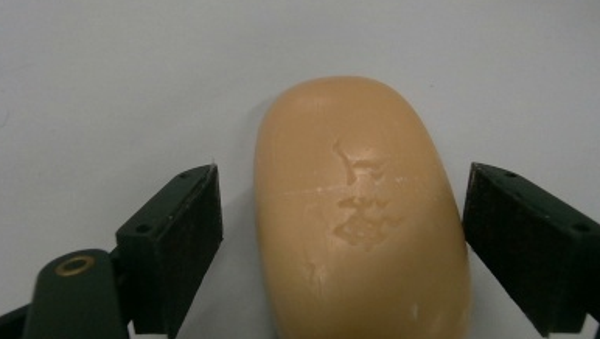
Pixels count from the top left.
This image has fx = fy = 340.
Could you figure out which of the spot at pixel column 263, row 179 and the spot at pixel column 453, row 38 is farther away?
I think the spot at pixel column 453, row 38.

Compared with the spot at pixel column 111, row 260, is the spot at pixel column 390, row 198 farther from the camera?
Yes

depth from camera for the spot at pixel column 182, row 118
The camera is 12.9 centimetres from the spot at pixel column 182, row 118.

Work out how far the spot at pixel column 162, row 34 is from the camera's viewpoint.
14.5 centimetres from the camera.

What is the depth value of the spot at pixel column 64, row 333?
5.0 centimetres.

How far off is the spot at pixel column 182, row 118 from the spot at pixel column 390, row 198?
About 8.3 centimetres.

How much is the distance from the spot at pixel column 263, row 179 to the spot at pixel column 162, row 34?
Just about 9.0 centimetres.

